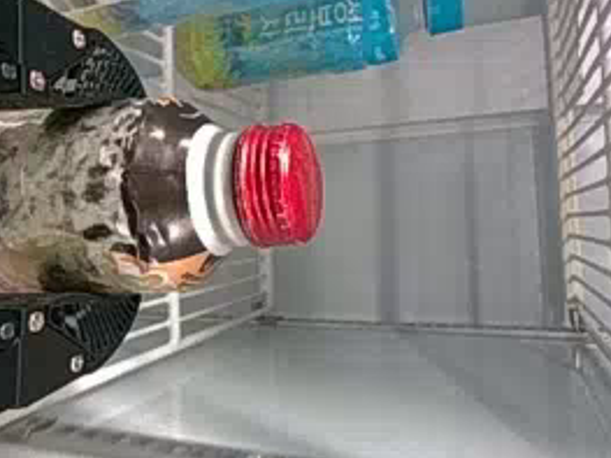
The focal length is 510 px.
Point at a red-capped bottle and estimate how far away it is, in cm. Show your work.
Pixel: (3, 205)
Edge pixels: (116, 101), (116, 291)
Apparent span = 291 - 101 = 190 px
Actual span ~ 5.5 cm
Distance from the camera = focal length * actual span / apparent span = 510 * 5.5 / 190 = 14.8 cm
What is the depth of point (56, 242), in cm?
14.1
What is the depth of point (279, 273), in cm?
53.1
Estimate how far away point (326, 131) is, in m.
0.515
